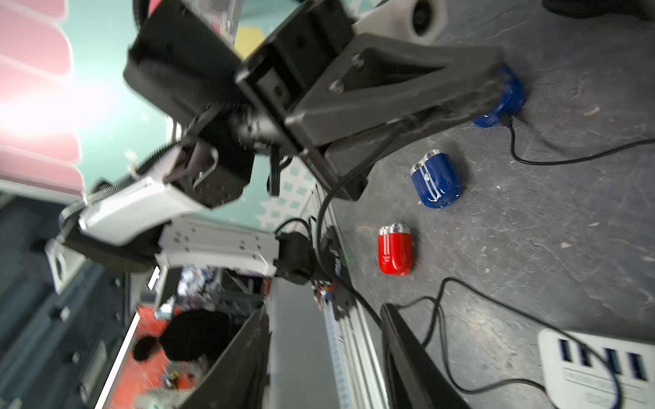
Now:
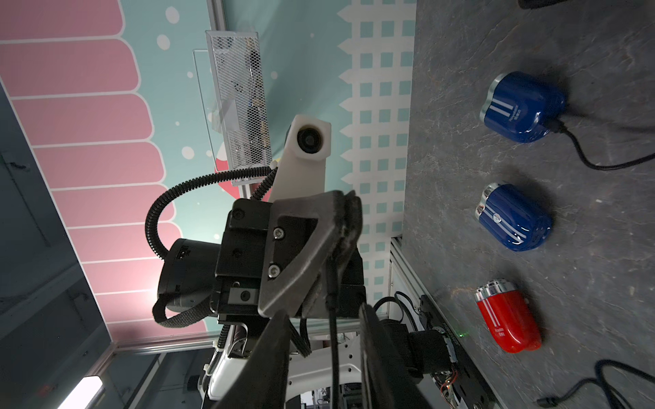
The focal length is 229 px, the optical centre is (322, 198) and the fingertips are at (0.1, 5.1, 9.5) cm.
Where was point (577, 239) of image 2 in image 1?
[470, 209]
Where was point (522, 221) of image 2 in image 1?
[443, 184]
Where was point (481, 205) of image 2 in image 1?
[420, 163]
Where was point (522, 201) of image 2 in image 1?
[450, 170]
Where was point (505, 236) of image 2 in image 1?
[425, 192]
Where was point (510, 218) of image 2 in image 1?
[436, 180]
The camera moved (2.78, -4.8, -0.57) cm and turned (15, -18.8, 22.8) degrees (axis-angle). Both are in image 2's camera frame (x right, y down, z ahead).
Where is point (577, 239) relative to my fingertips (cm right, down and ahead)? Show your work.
In image 1: (470, 209)
Lens distortion: small
Without the rotation = (470, 209) rotated by (-15, 18.8, -22.8) degrees = (616, 184)
Shift in y = 184 - 239 = -55 px
Pixels from centre = 184 - 198 = -14 px
Depth = (focal length * move down - pixels from centre * move ahead) / shift = (229 * (-4.8) - (-14) * (-0.57)) / (-55) = (-1099.2 - 7.98) / (-55) = -1107.18 / (-55) = 20.1 cm
Right of the camera ~ 22.5 cm
Down from the camera ~ 3.4 cm
From the fingertips = (right, down, depth) - fingertips = (22.5, 3.4, 20.1) - (0.1, 5.1, 9.5) = (22.4, -1.7, 10.6) cm
Would the fingertips close on that exact spot? no
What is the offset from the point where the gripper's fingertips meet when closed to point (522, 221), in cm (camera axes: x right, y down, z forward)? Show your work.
In image 1: (443, 184)
Lens distortion: small
Without the rotation = (443, 184) rotated by (-15, 18.8, -22.8) degrees = (552, 172)
Shift in y = 172 - 221 = -49 px
Pixels from centre = 172 - 198 = -26 px
Depth = (focal length * move down - pixels from centre * move ahead) / shift = (229 * (-4.8) - (-26) * (-0.57)) / (-49) = (-1099.2 - 14.82) / (-49) = -1114.02 / (-49) = 22.7 cm
Right of the camera = (x - centre x) * depth / focal length = (522 - 322) * 22.7 / 229 = 19.8 cm
Down from the camera = (y - centre y) * depth / focal length = (221 - 198) * 22.7 / 229 = 2.3 cm
From the fingertips = (right, down, depth) - fingertips = (19.8, 2.3, 22.7) - (0.1, 5.1, 9.5) = (19.7, -2.8, 13.2) cm
Would the fingertips close on that exact spot? no
